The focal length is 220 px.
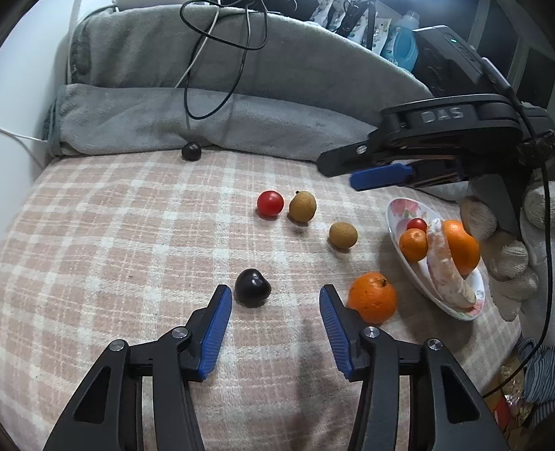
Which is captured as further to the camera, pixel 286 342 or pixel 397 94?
pixel 397 94

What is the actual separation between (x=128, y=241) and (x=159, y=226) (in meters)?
0.031

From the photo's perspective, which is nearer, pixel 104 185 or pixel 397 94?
pixel 104 185

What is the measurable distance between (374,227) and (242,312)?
187mm

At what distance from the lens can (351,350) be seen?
68 mm

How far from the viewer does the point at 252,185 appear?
23.9cm

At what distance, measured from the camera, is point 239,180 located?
0.783 ft

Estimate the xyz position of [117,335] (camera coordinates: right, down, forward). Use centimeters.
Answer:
(-10.1, 6.8, 9.9)

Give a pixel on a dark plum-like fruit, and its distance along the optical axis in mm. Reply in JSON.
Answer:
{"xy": [252, 287], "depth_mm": 139}

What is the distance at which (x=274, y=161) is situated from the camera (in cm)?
28.9

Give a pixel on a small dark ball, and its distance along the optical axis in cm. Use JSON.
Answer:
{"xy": [191, 151], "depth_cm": 23.9}

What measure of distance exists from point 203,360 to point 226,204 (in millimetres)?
161

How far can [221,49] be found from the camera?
0.706 feet

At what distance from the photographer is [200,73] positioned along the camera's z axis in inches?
9.33

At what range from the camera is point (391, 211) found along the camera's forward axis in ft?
0.749

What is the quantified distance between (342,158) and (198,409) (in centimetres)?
17.9

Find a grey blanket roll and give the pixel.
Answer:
(208, 112)

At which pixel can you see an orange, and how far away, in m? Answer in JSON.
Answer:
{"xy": [371, 297], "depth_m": 0.141}

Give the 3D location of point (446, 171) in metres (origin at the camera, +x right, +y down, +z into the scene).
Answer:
(0.136, -0.045, 0.137)

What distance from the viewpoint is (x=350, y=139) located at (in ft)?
1.009

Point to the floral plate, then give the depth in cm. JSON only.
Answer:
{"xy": [395, 209], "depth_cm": 23.9}

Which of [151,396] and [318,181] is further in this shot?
[318,181]
